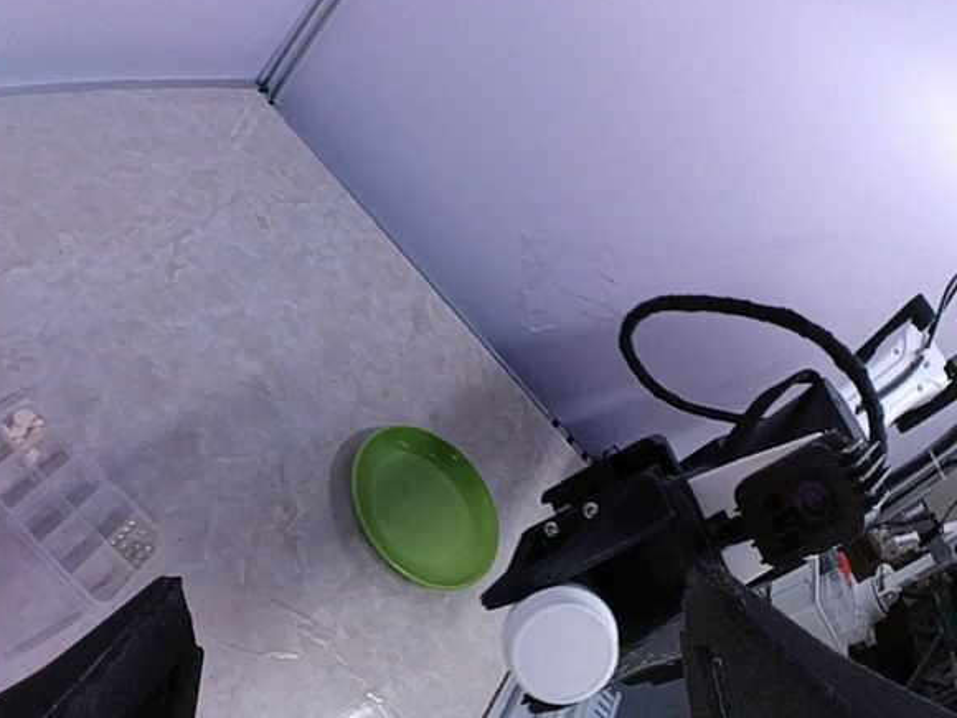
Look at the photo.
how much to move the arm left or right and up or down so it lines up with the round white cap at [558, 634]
right by 31 mm, down by 42 mm
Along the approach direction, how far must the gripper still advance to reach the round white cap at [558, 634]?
21 mm
